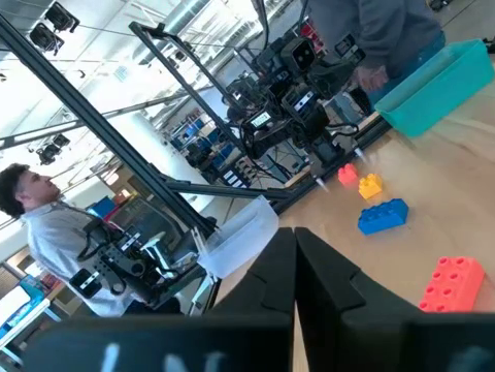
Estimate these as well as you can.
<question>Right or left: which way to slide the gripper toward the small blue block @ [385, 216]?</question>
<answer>right</answer>
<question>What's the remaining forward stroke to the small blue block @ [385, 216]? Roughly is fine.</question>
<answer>12 inches</answer>
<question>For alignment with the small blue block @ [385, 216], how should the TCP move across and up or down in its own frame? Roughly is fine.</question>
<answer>6 inches to the right and 5 inches down</answer>
